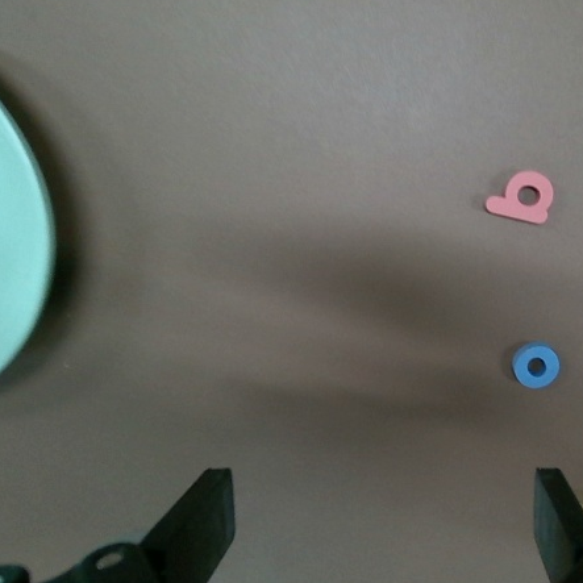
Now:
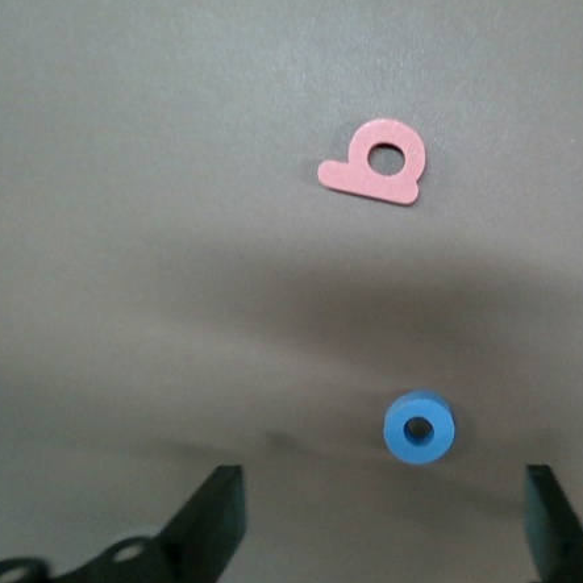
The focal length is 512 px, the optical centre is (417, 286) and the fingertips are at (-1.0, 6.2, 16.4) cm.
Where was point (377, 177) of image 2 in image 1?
[522, 206]
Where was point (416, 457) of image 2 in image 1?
[534, 383]
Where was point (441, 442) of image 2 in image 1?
[550, 375]
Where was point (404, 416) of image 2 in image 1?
[527, 357]
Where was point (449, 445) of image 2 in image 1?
[555, 376]
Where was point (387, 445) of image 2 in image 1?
[516, 376]
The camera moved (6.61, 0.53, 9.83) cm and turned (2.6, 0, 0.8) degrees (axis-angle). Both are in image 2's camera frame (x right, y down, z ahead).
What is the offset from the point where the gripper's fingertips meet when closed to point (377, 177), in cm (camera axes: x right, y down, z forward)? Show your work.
In image 1: (522, 206)
Lens distortion: small
With the camera's turn undone = (522, 206) rotated by (-2.6, 0, -0.8) degrees = (520, 228)
Disparity in x = 520 - 377 = 143 px
Pixels from centre = 520 - 417 = 103 px
Depth = (focal length * move right - pixels from centre * move ahead) / disparity = (512 * 6.61 - 103 * 9.83) / 143 = (3384.32 - 1012.49) / 143 = 2371.83 / 143 = 16.6 cm
Right of the camera = (x - centre x) * depth / focal length = (377 - 417) * 16.6 / 512 = -1.3 cm
Down from the camera = (y - centre y) * depth / focal length = (177 - 286) * 16.6 / 512 = -3.5 cm
From the fingertips = (right, down, depth) - fingertips = (-1.3, -3.5, 16.6) - (-1.0, 6.2, 16.4) = (-0.3, -9.7, 0.2) cm
Would the fingertips close on that exact spot? no
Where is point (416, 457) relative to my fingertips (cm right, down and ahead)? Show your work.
In image 1: (534, 383)
Lens distortion: small
With the camera's turn undone = (534, 383) rotated by (-2.6, 0, -0.8) degrees = (537, 406)
Disparity in x = 537 - 416 = 121 px
Pixels from centre = 537 - 417 = 120 px
Depth = (focal length * move right - pixels from centre * move ahead) / disparity = (512 * 6.61 - 120 * 9.83) / 121 = (3384.32 - 1179.6) / 121 = 2204.72 / 121 = 18.2 cm
Right of the camera = (x - centre x) * depth / focal length = (416 - 417) * 18.2 / 512 = 0.0 cm
Down from the camera = (y - centre y) * depth / focal length = (457 - 286) * 18.2 / 512 = 6.1 cm
From the fingertips = (right, down, depth) - fingertips = (0.0, 6.1, 18.2) - (-1.0, 6.2, 16.4) = (1.0, -0.1, 1.8) cm
Would the fingertips close on that exact spot? no
